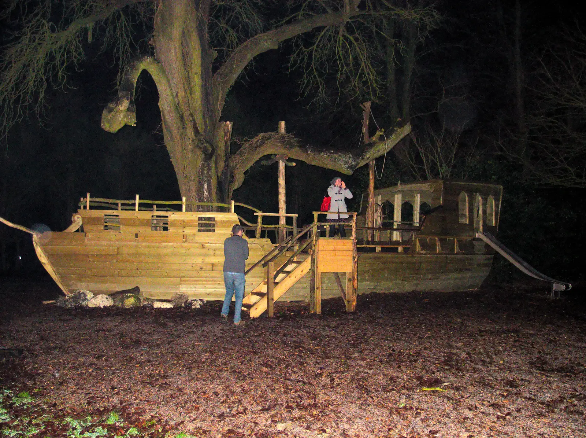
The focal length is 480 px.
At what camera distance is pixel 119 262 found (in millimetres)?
10602

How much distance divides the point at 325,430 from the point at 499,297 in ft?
33.9

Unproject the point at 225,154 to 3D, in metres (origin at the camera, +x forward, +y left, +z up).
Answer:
(12.59, 1.75, 1.67)

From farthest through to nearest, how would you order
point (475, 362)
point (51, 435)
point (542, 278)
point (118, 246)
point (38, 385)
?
point (542, 278) > point (118, 246) > point (475, 362) > point (38, 385) > point (51, 435)

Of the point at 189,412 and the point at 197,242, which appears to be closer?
the point at 189,412

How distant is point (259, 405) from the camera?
514 cm

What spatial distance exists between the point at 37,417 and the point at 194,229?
20.3ft

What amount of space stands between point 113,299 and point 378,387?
6.84 meters

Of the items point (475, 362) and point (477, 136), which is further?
point (477, 136)

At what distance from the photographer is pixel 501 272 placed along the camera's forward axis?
1695cm

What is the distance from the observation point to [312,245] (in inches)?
404

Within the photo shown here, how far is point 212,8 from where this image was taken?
14438mm

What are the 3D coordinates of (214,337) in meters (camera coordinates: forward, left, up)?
(7.91, 1.28, -1.94)

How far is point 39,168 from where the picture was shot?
32.6 meters

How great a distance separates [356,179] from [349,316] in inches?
690

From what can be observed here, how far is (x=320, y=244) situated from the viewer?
10.1m

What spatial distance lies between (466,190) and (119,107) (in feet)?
31.7

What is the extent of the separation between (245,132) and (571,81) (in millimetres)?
16140

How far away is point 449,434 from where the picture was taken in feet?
15.0

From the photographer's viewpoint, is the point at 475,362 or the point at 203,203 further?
the point at 203,203

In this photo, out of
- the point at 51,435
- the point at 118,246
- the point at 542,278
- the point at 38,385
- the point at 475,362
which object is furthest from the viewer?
the point at 542,278

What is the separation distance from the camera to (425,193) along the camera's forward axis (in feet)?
48.6

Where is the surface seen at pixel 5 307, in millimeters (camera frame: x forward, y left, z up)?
(11242, 6680, -2052)
